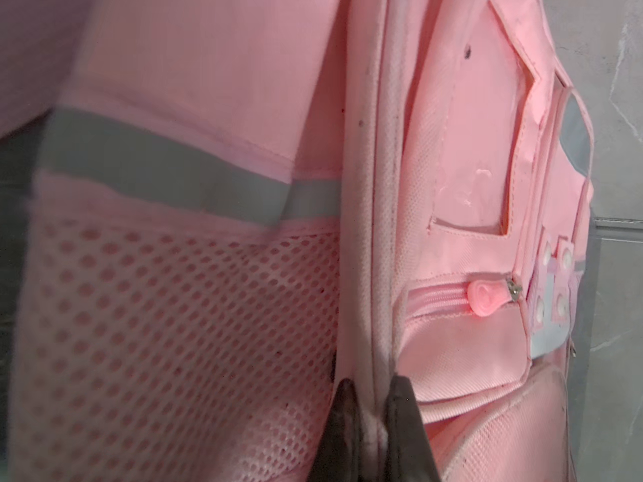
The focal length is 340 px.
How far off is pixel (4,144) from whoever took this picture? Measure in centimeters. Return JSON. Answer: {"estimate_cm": 8.9}
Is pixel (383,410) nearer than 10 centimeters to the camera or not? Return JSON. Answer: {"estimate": true}
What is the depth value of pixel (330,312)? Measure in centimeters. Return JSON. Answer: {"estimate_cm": 10.0}
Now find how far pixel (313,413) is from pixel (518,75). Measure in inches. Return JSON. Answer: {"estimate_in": 6.3}
